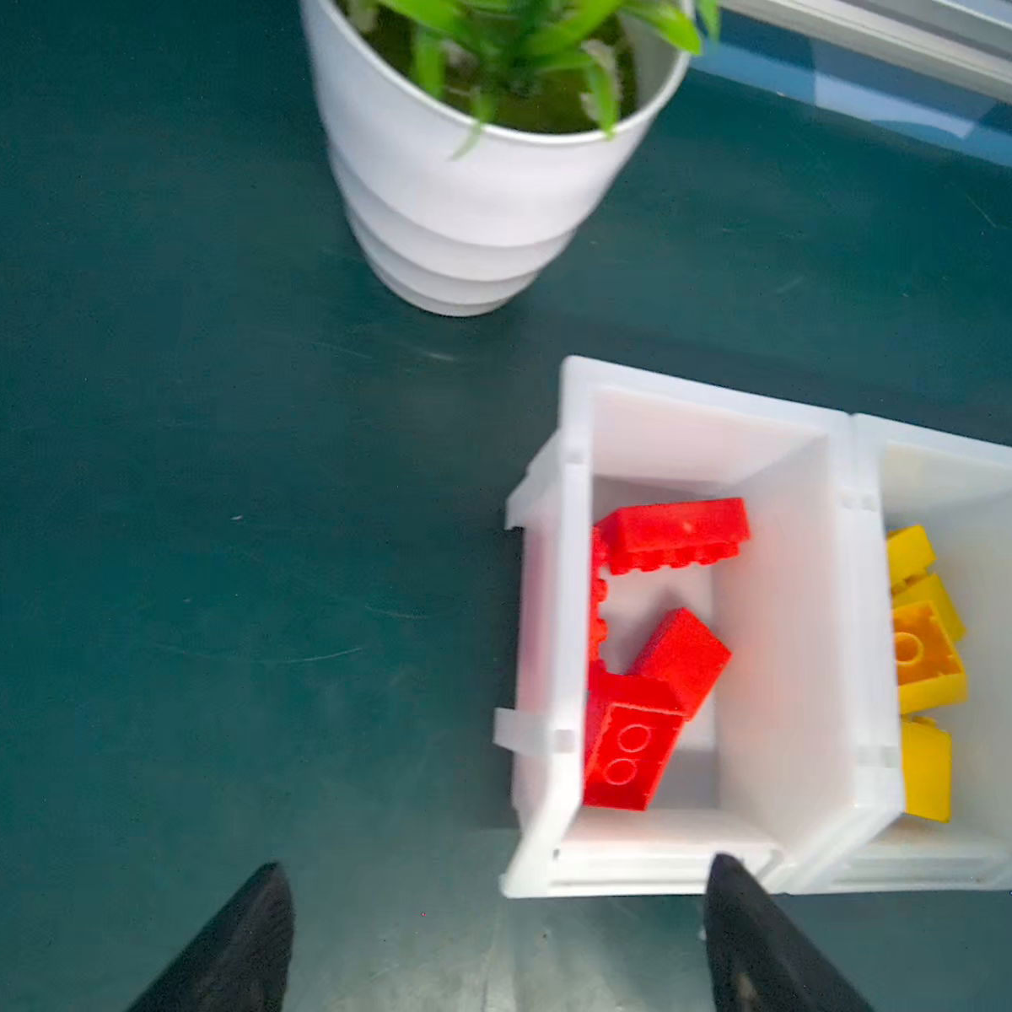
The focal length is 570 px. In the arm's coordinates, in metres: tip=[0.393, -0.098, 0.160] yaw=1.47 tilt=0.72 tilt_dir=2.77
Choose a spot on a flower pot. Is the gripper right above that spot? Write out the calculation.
Flower pot: at (459, 201)
Spot straight below the gripper: (407, 767)
Gap right in the picture ≈ 0.004 m
Gap up in the picture ≈ 0.181 m
Picture right, in the arm's axes = (cos(yaw), sin(yaw)) = (cos(1.47), sin(1.47)) = (0.101, 0.995)
Picture up, in the arm's axes = (-sin(yaw), cos(yaw)) = (-0.995, 0.101)
Move = gap right × picture right + gap up × picture up = 0.004 × (0.101, 0.995) + 0.181 × (-0.995, 0.101) = (-0.180, 0.022) m
Target = tip + move = (0.393, -0.098) + (-0.180, 0.022) = (0.213, -0.076) m
Distance to move = √((-0.180)² + 0.022²) = 0.181 m
Lined up (within 0.02 m)? 0.181 ≥ 0.02, so no
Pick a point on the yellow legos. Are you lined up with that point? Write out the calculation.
Yellow legos: at (925, 667)
Spot straight below the gripper: (407, 767)
Gap right in the picture ≈ 0.207 m
Gap up in the picture ≈ 0.037 m
Picture right, in the arm's axes = (cos(yaw), sin(yaw)) = (cos(1.47), sin(1.47)) = (0.101, 0.995)
Picture up, in the arm's axes = (-sin(yaw), cos(yaw)) = (-0.995, 0.101)
Move = gap right × picture right + gap up × picture up = 0.207 × (0.101, 0.995) + 0.037 × (-0.995, 0.101) = (-0.016, 0.210) m
Target = tip + move = (0.393, -0.098) + (-0.016, 0.210) = (0.377, 0.112) m
Distance to move = √((-0.016)² + 0.210²) = 0.211 m
Lined up (within 0.02 m)? 0.211 ≥ 0.02, so no
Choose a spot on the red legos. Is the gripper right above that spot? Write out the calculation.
Red legos: at (661, 648)
Spot straight below the gripper: (407, 767)
Gap right in the picture ≈ 0.109 m
Gap up in the picture ≈ 0.045 m
Picture right, in the arm's axes = (cos(yaw), sin(yaw)) = (cos(1.47), sin(1.47)) = (0.101, 0.995)
Picture up, in the arm's axes = (-sin(yaw), cos(yaw)) = (-0.995, 0.101)
Move = gap right × picture right + gap up × picture up = 0.109 × (0.101, 0.995) + 0.045 × (-0.995, 0.101) = (-0.034, 0.113) m
Target = tip + move = (0.393, -0.098) + (-0.034, 0.113) = (0.359, 0.015) m
Distance to move = √((-0.034)² + 0.113²) = 0.118 m
Lined up (within 0.02 m)? 0.118 ≥ 0.02, so no
